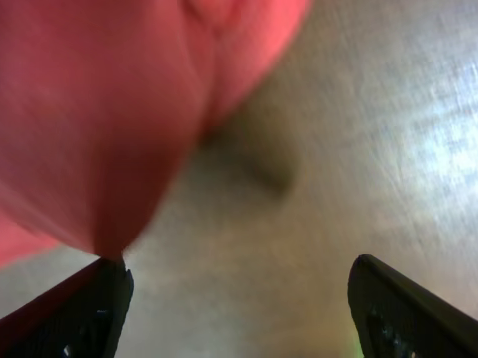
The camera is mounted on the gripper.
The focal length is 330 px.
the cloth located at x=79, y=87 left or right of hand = Left.
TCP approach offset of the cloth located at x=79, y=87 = 1.0 inches.
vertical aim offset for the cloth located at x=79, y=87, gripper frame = 2.2 inches up.
